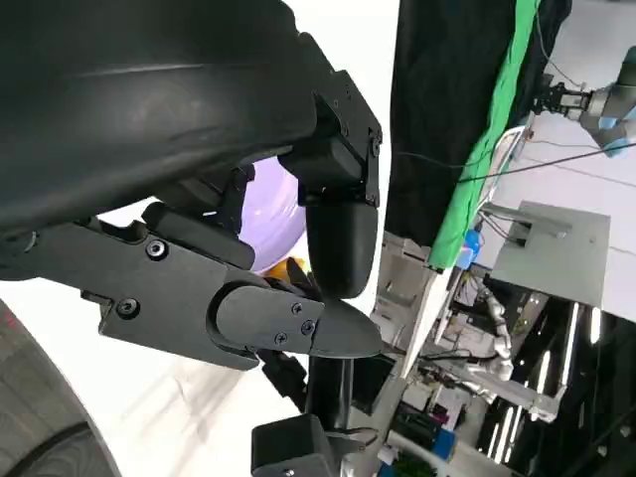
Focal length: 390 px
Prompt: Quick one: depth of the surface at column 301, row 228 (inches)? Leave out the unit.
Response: 15.0

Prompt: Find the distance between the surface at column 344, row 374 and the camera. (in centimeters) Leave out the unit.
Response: 31.7

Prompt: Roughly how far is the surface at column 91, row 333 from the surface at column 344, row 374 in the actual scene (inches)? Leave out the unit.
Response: 7.3

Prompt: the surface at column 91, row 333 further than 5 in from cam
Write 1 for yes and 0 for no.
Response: 1

